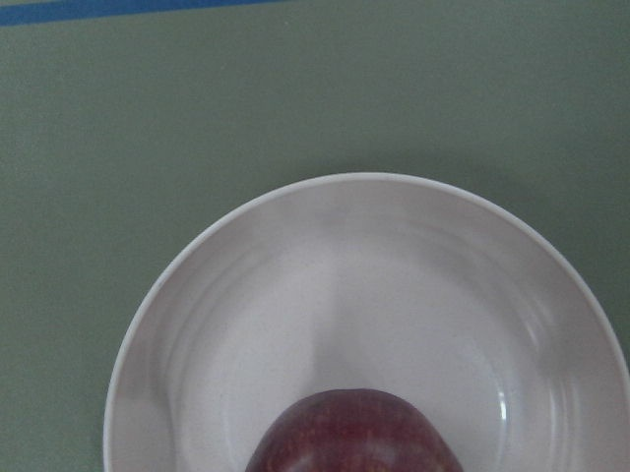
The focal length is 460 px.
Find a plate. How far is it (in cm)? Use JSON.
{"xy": [394, 265], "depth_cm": 19.8}
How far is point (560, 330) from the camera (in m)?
0.183
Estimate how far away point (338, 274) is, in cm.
19.9
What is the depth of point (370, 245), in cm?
19.7
